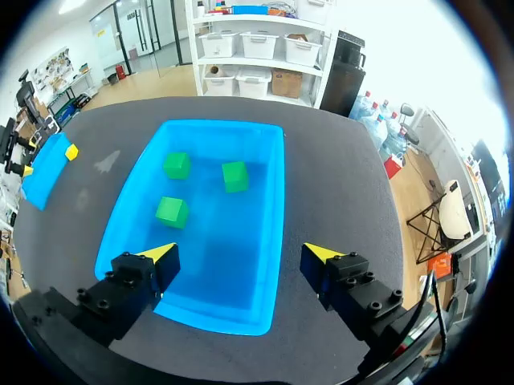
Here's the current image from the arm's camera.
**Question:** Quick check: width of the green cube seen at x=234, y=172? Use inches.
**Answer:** about 1.2in

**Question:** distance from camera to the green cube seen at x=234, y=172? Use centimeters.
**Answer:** about 21.4cm

